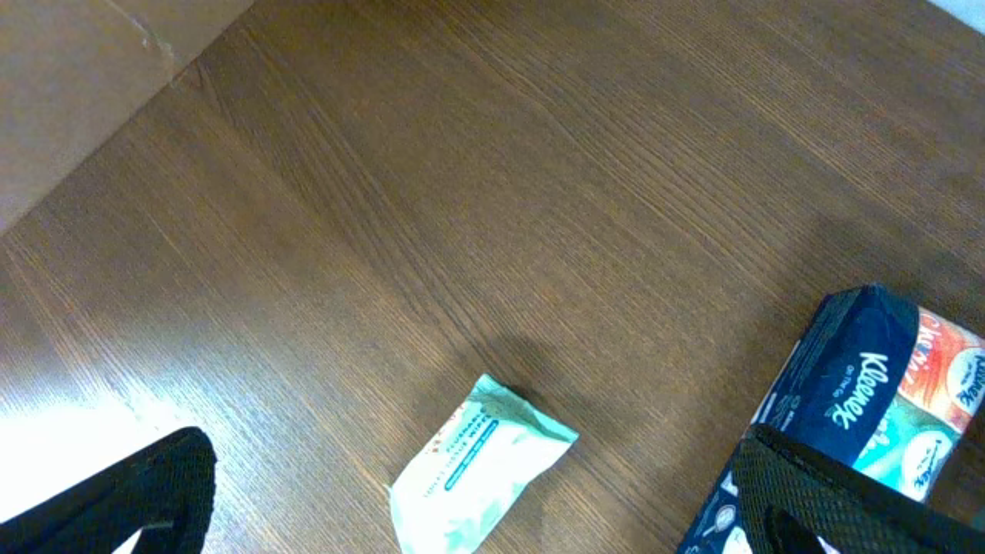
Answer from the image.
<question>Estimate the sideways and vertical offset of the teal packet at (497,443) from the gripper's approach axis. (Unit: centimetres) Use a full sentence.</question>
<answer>The alignment correction needed for the teal packet at (497,443) in the end effector's frame is 0.3 cm to the right and 14.1 cm down.</answer>
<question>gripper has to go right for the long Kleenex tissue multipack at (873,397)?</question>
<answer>yes</answer>
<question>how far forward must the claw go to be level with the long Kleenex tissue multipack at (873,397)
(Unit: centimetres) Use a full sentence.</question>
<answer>The fingertips would draw level with the long Kleenex tissue multipack at (873,397) after a forward move of 13.4 cm.</answer>
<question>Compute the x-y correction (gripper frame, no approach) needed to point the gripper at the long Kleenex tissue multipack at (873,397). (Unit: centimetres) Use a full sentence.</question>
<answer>To center the long Kleenex tissue multipack at (873,397) on the tool axis, the gripper moves 19.9 cm to the right and 9.7 cm down.</answer>
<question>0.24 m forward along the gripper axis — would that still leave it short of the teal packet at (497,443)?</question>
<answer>no</answer>
